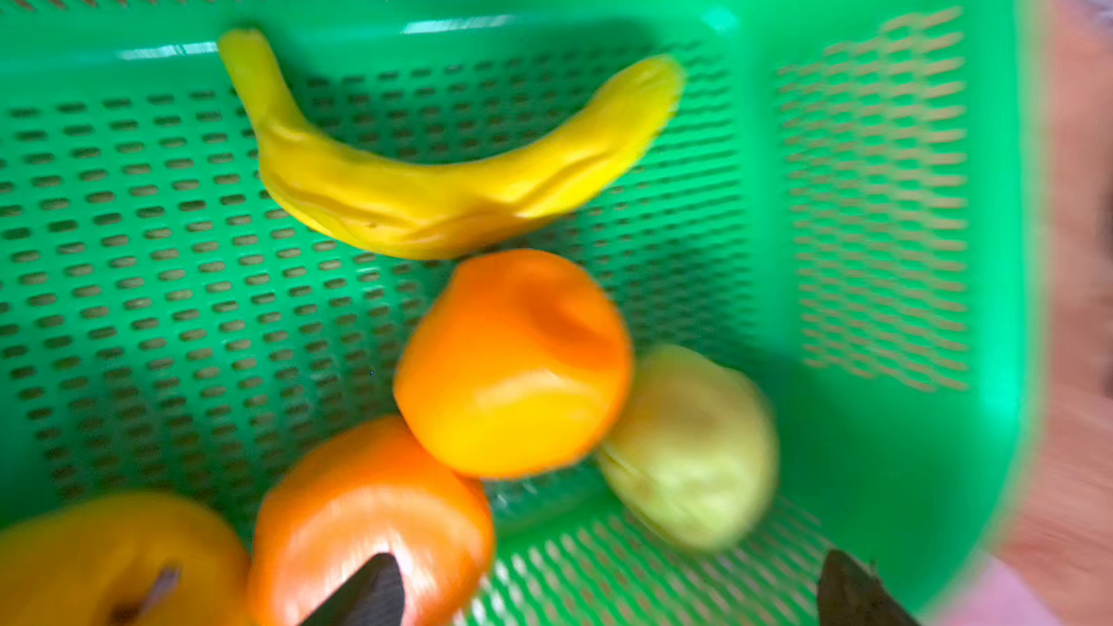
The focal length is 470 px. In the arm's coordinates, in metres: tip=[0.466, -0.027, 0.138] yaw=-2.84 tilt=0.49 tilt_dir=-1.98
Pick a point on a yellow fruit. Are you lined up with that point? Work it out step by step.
Yellow fruit: pixel (72, 617)
Going straight down, the gripper lands at: (539, 460)
Offset right in the picture ≈ -0.120 m
Offset up in the picture ≈ -0.026 m
Picture right, in the arm's axes = (cos(yaw), sin(yaw)) = (cos(-2.84), sin(-2.84)) = (-0.955, -0.297)
Picture up, in the arm's axes = (-sin(yaw), cos(yaw)) = (0.297, -0.955)
Move = offset right × picture right + offset up × picture up = -0.120 × (-0.955, -0.297) + (-0.026) × (0.297, -0.955) = (0.107, 0.060) m
New position = tip + move = (0.466, -0.027) + (0.107, 0.060) = (0.573, 0.033) m
Length of the move = √(0.107² + 0.060²) = 0.123 m
Lined up (within 0.02 m)? 0.123 ≥ 0.02, so no
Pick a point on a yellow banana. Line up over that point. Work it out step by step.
Yellow banana: pixel (431, 186)
Going straight down, the gripper lands at: (539, 460)
Offset right in the picture ≈ -0.030 m
Offset up in the picture ≈ 0.082 m
Picture right, in the arm's axes = (cos(yaw), sin(yaw)) = (cos(-2.84), sin(-2.84)) = (-0.955, -0.297)
Picture up, in the arm's axes = (-sin(yaw), cos(yaw)) = (0.297, -0.955)
Move = offset right × picture right + offset up × picture up = -0.030 × (-0.955, -0.297) + 0.082 × (0.297, -0.955) = (0.053, -0.069) m
New position = tip + move = (0.466, -0.027) + (0.053, -0.069) = (0.519, -0.096) m
Length of the move = √(0.053² + (-0.069)²) = 0.087 m
Lined up before moving (within 0.02 m)? 0.087 ≥ 0.02, so no
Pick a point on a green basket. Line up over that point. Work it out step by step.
Green basket: pixel (1002, 267)
Going straight down, the gripper lands at: (539, 460)
Offset right in the picture ≈ 0.154 m
Offset up in the picture ≈ 0.056 m
Picture right, in the arm's axes = (cos(yaw), sin(yaw)) = (cos(-2.84), sin(-2.84)) = (-0.955, -0.297)
Picture up, in the arm's axes = (-sin(yaw), cos(yaw)) = (0.297, -0.955)
Move = offset right × picture right + offset up × picture up = 0.154 × (-0.955, -0.297) + 0.056 × (0.297, -0.955) = (-0.130, -0.099) m
New position = tip + move = (0.466, -0.027) + (-0.130, -0.099) = (0.336, -0.126) m
Length of the move = √((-0.130)² + (-0.099)²) = 0.163 m
Lined up before moving (within 0.02 m)? 0.163 ≥ 0.02, so no
